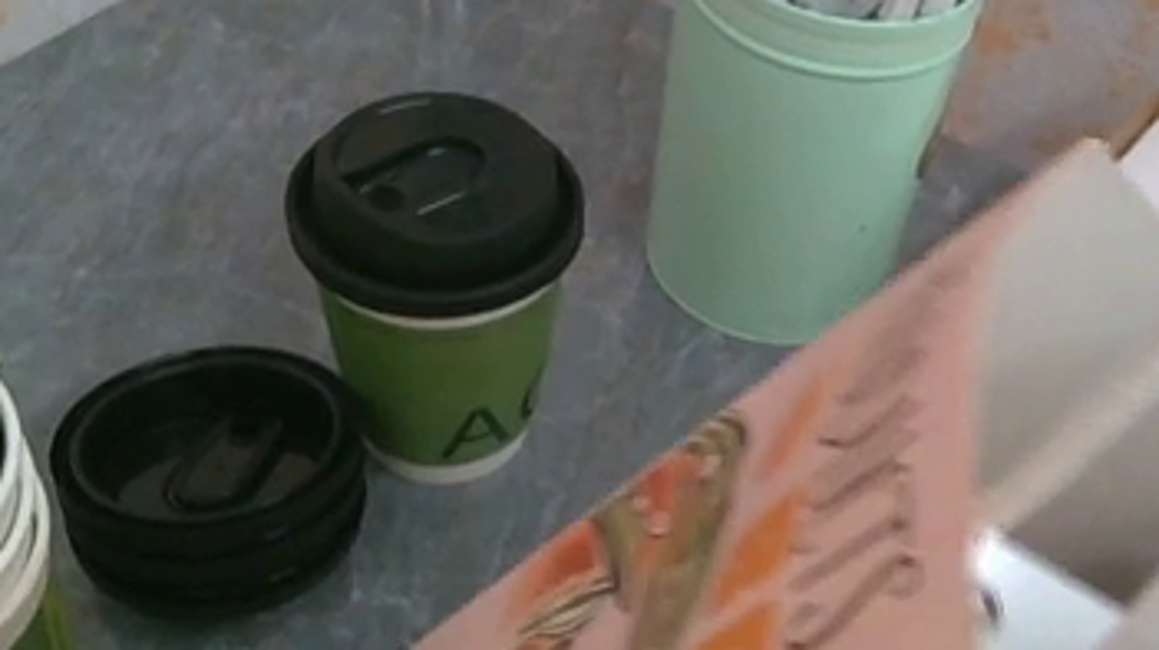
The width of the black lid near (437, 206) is 8.8 cm.
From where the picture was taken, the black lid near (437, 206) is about 38.0 cm away.
